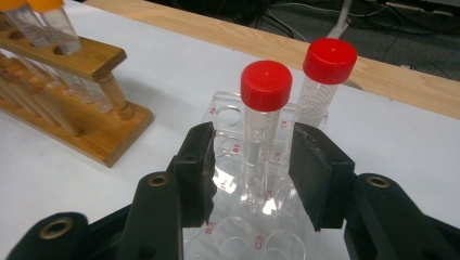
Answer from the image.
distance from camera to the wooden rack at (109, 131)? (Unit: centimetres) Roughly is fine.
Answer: Approximately 23 centimetres
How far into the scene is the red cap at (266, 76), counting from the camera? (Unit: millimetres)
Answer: Approximately 93 millimetres
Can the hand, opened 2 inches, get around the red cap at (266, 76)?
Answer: Yes
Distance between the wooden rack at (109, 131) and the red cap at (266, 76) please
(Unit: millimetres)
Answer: Approximately 187 millimetres
